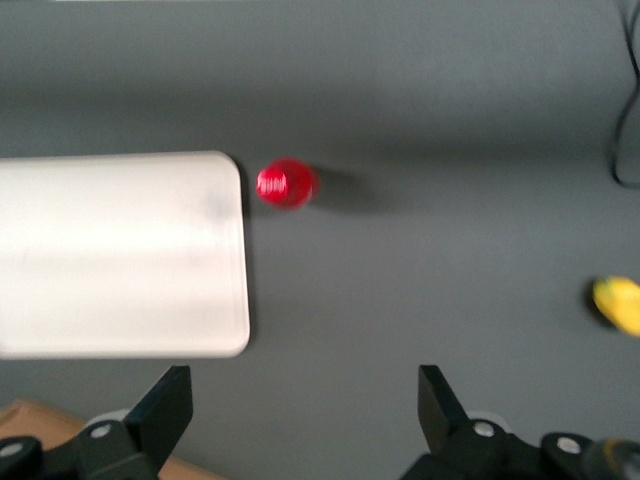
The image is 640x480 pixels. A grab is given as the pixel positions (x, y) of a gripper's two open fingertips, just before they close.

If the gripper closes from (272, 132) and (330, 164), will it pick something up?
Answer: No

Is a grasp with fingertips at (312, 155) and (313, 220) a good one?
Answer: No

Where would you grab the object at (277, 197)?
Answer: [[284, 219], [286, 154]]

